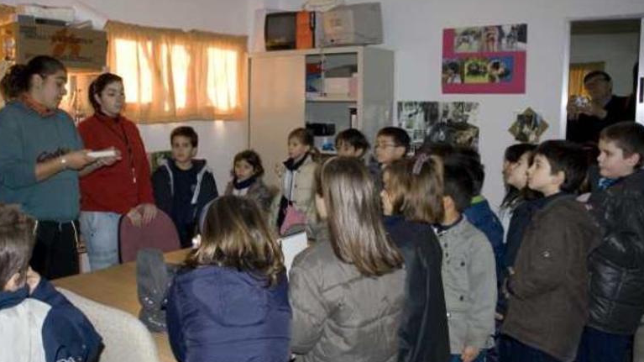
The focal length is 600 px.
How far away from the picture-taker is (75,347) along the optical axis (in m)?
1.31

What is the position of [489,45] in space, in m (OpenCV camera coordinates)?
(1.30, -1.05, 4.65)

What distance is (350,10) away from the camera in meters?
4.82

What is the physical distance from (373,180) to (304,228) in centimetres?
77

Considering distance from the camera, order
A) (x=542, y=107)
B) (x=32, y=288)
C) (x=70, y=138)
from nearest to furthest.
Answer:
(x=32, y=288)
(x=70, y=138)
(x=542, y=107)

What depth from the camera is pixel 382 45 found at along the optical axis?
5.18 metres

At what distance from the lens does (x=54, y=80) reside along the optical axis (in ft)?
8.94

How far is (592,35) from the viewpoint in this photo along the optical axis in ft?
26.6

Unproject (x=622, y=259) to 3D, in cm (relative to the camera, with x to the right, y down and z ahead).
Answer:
(125, 33, 253)

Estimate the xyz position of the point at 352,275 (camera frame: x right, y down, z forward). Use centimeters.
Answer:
(9, 27, 170)

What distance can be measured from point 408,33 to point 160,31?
2.06 m

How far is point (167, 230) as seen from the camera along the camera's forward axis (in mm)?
3139

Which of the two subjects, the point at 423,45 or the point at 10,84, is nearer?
the point at 10,84

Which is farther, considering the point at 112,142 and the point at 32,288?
the point at 112,142

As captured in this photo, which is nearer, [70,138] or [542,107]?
[70,138]

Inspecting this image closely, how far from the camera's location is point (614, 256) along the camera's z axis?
255 centimetres

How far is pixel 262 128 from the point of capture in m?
5.44

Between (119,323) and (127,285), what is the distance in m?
0.94

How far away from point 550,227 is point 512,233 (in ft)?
1.40

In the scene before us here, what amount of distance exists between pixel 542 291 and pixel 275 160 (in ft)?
11.3

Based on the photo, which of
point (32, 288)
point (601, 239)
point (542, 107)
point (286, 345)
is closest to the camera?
point (32, 288)

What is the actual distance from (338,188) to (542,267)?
2.94ft

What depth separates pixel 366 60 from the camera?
15.7 ft
